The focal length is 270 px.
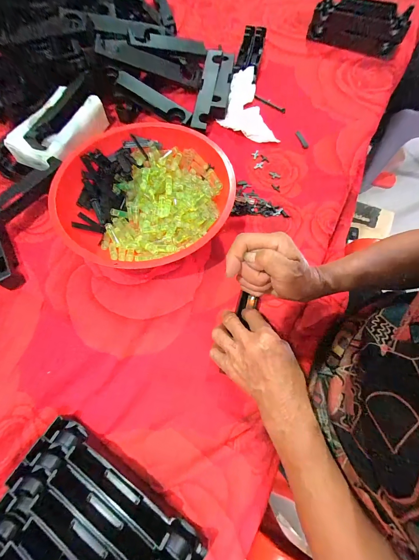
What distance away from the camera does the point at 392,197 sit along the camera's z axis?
3.605 ft

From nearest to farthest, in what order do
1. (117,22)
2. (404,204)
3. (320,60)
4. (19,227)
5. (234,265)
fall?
1. (234,265)
2. (19,227)
3. (117,22)
4. (320,60)
5. (404,204)

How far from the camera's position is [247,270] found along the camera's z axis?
28.9cm

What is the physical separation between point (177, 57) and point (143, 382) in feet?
2.055

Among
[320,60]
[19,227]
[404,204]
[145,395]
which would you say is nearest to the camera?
[145,395]

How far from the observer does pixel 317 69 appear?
0.593 meters

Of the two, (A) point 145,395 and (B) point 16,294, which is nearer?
(A) point 145,395

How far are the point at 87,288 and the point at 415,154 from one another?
145.8 cm

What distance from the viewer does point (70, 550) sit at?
0.244 metres

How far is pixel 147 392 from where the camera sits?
12.33 inches

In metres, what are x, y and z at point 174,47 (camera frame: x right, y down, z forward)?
(-0.071, -0.468, 0.535)

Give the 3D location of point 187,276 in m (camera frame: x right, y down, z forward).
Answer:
(-0.031, -0.005, 0.379)

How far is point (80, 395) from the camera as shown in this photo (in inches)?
12.31

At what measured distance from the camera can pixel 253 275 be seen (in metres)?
0.291

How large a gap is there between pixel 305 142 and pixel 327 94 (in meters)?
0.166

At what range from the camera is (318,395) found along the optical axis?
0.320 meters

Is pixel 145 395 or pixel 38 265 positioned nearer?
pixel 145 395

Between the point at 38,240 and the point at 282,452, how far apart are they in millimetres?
437

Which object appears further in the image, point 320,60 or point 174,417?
point 320,60

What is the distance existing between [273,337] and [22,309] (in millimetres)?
349

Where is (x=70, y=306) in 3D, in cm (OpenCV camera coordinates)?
(-19.1, 3.6, 36.5)

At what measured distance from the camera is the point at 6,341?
1.189 ft

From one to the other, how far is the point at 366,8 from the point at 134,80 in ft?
1.838
